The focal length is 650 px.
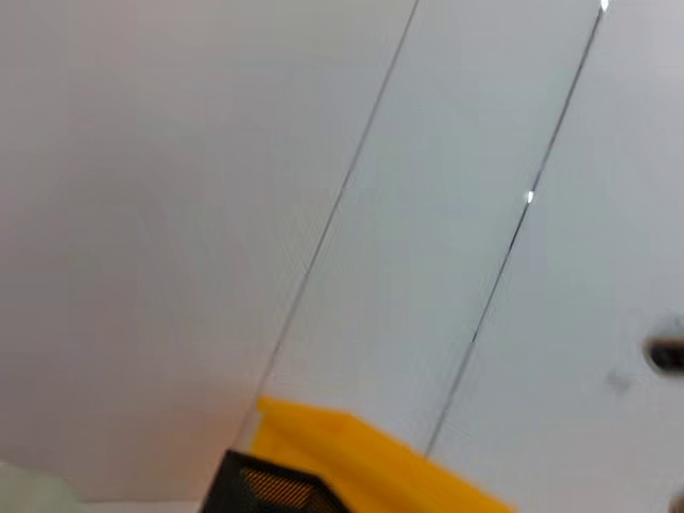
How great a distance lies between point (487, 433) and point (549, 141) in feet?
1.394

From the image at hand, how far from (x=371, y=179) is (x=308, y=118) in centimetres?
11.5

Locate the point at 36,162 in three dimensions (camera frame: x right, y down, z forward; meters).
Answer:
(-0.188, -0.061, 0.414)

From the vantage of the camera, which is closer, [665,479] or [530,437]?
[665,479]

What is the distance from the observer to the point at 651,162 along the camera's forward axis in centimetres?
87.4

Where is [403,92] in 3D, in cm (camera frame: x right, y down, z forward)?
(7.1, -17.2, 67.1)

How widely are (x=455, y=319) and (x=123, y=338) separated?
500 millimetres

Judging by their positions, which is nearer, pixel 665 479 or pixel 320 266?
pixel 320 266

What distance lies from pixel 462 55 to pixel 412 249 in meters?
0.224

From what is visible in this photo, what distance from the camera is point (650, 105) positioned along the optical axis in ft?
2.921

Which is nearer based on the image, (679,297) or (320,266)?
(320,266)

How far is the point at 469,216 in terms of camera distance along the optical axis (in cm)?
83.2

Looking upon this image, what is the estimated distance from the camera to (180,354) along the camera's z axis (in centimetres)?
53.7

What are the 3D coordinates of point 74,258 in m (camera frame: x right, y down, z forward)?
(-0.178, -0.001, 0.448)

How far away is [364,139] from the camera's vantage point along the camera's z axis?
644 mm

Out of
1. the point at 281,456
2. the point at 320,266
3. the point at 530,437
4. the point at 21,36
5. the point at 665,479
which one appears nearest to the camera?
the point at 21,36

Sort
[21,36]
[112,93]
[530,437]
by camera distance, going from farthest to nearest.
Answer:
1. [530,437]
2. [112,93]
3. [21,36]

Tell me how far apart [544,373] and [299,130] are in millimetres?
518

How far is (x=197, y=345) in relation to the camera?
1.800 feet

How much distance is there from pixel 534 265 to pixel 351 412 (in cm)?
36.3

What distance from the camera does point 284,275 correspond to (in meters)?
0.606

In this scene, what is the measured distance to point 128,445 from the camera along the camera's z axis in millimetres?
524

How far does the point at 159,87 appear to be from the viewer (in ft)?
1.523
